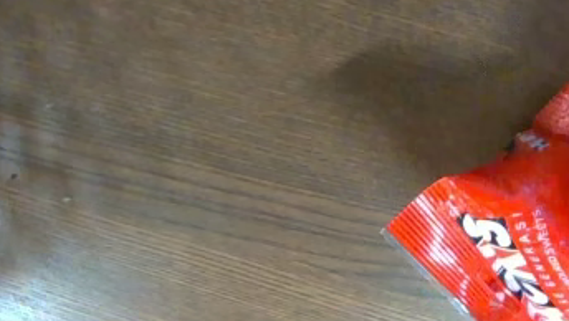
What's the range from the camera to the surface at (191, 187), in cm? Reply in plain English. The distance between the lens and the surface at (191, 187) is 25.4 centimeters.
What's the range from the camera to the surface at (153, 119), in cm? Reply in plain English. The distance between the lens and the surface at (153, 119) is 25.1 centimeters.
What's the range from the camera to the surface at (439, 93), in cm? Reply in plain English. The distance between the lens and the surface at (439, 93) is 22.8 centimeters.
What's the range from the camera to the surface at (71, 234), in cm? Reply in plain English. The distance between the lens and the surface at (71, 234) is 26.9 centimeters.
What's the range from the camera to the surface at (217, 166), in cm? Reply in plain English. The distance between the lens and the surface at (217, 166) is 25.0 centimeters.
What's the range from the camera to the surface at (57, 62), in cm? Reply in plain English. The distance between the lens and the surface at (57, 62) is 25.3 centimeters.
